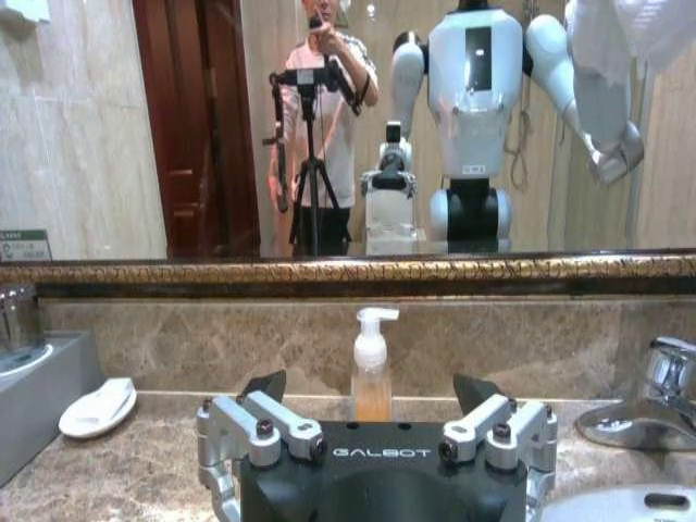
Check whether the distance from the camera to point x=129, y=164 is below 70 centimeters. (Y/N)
N
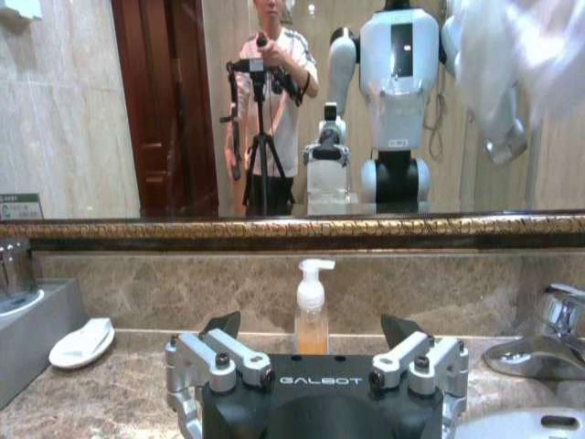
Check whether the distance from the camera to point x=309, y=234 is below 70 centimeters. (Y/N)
Y
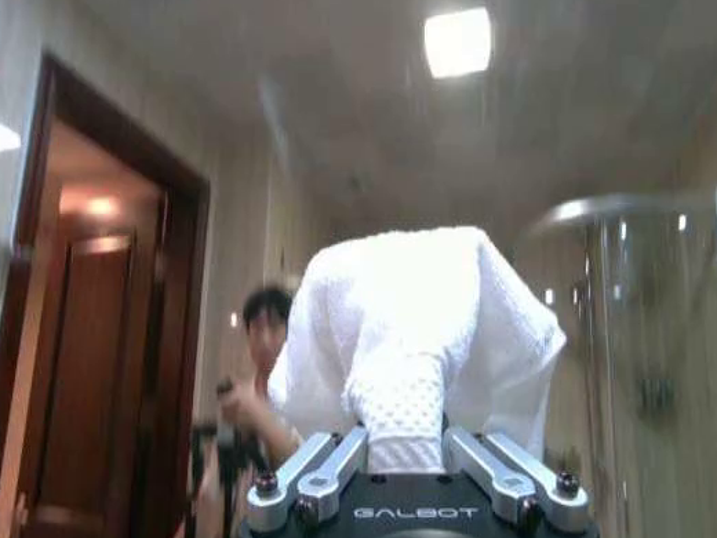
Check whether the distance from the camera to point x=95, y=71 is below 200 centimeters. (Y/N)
Y
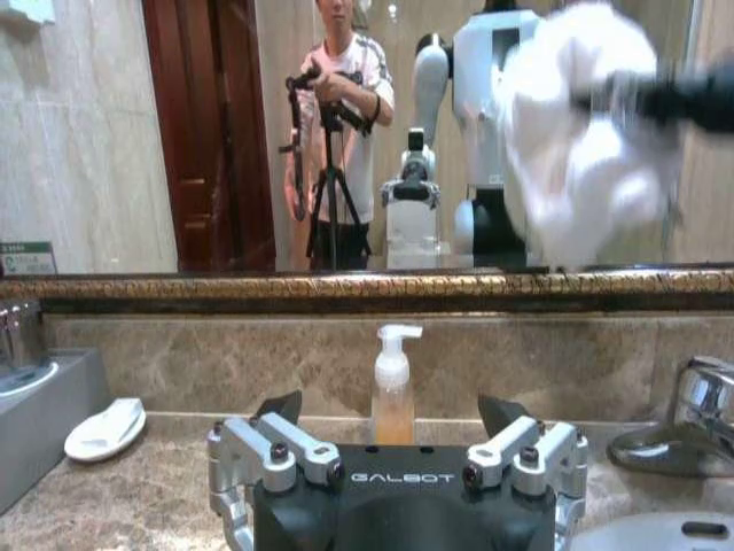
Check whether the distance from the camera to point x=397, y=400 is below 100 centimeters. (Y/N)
Y
